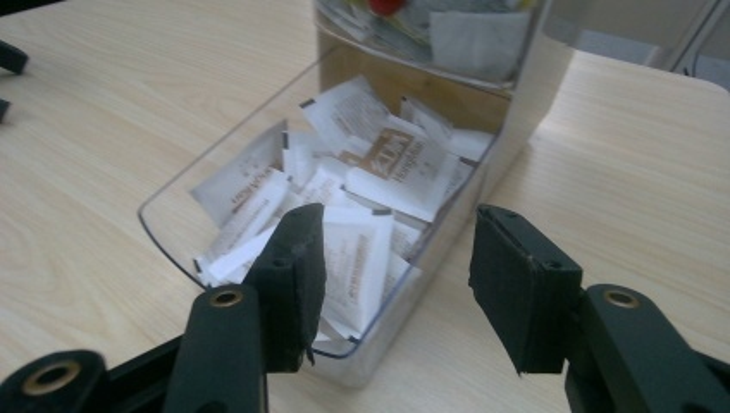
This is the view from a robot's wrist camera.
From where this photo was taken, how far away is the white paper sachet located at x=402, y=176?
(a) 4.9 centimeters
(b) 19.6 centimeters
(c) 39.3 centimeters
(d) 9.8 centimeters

b

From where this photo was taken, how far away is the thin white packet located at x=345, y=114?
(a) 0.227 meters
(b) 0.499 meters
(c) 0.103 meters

a

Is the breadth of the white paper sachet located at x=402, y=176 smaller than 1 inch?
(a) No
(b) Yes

a

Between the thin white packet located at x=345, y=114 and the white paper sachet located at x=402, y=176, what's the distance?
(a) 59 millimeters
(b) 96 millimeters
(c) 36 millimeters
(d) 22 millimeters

a

